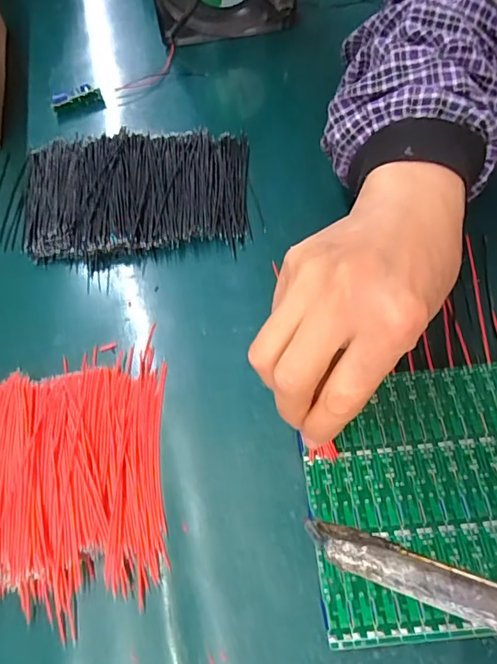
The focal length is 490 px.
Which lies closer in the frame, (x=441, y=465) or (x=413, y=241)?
(x=413, y=241)

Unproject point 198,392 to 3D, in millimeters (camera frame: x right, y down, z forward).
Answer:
(-30, 36, 294)

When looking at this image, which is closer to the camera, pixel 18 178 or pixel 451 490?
pixel 451 490

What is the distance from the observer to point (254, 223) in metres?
0.348

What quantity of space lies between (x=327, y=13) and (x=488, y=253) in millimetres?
270

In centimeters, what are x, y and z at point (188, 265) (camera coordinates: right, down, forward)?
(-4.1, -4.6, 33.5)

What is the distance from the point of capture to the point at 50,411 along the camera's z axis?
0.905ft

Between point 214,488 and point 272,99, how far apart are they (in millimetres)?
405

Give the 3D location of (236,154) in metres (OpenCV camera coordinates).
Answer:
(-0.009, -0.136, 0.373)

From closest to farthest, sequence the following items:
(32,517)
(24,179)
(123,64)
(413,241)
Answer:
(413,241), (32,517), (24,179), (123,64)

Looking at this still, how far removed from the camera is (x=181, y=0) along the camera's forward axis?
41.4cm

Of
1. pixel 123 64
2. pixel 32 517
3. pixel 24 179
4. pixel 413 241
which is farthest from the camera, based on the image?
pixel 123 64

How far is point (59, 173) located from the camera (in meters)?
0.361

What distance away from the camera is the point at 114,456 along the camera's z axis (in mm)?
274

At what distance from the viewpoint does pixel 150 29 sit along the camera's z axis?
44.8 cm

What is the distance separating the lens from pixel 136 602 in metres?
0.250

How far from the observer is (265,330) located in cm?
23.4

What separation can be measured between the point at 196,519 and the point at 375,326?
143 mm

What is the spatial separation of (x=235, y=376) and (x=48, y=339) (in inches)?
4.88

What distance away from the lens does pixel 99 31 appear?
0.643 metres

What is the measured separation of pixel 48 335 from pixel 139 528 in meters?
0.137

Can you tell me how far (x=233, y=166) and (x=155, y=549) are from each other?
0.262 m

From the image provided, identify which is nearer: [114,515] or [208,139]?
[114,515]
